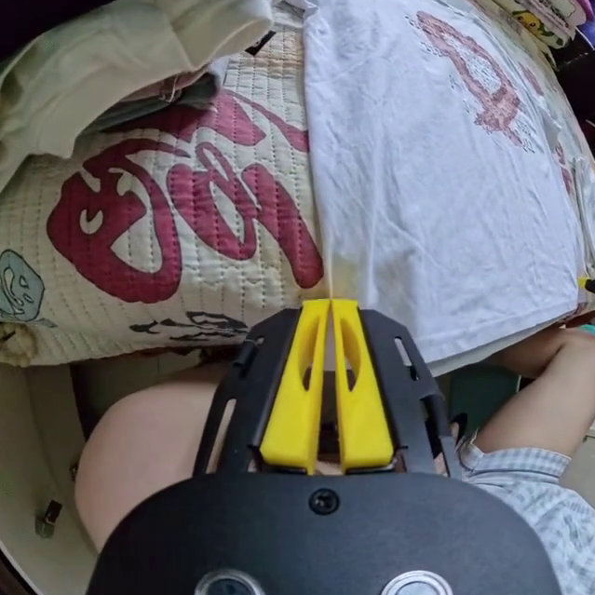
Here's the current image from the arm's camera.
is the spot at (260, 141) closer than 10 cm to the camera no
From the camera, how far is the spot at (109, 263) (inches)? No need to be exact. I'd say 5 in.
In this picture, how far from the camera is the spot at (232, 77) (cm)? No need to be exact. 19 cm or so.
